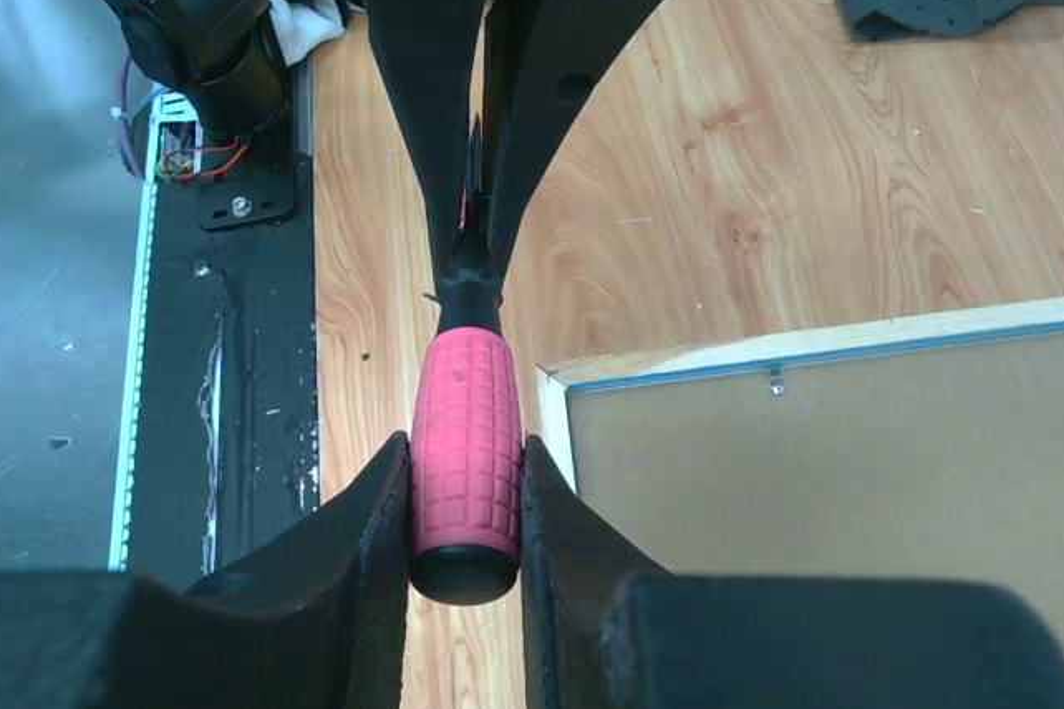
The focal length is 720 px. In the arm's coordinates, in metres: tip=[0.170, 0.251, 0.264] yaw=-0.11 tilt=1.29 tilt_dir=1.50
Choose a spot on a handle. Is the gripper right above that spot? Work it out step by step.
Handle: at (463, 448)
Going straight down, the gripper lands at: (470, 450)
Offset right in the picture ≈ 0.003 m
Offset up in the picture ≈ -0.005 m
Picture right, in the arm's axes = (cos(yaw), sin(yaw)) = (cos(-0.11), sin(-0.11)) = (0.994, -0.110)
Picture up, in the arm's axes = (-sin(yaw), cos(yaw)) = (0.110, 0.994)
Move = offset right × picture right + offset up × picture up = 0.003 × (0.994, -0.110) + (-0.005) × (0.110, 0.994) = (0.002, -0.005) m
Goal = tip + move = (0.170, 0.251) + (0.002, -0.005) = (0.172, 0.246) m
Distance to move = √(0.002² + (-0.005)²) = 0.005 m
Lined up (within 0.02 m)? 0.005 < 0.02, so yes
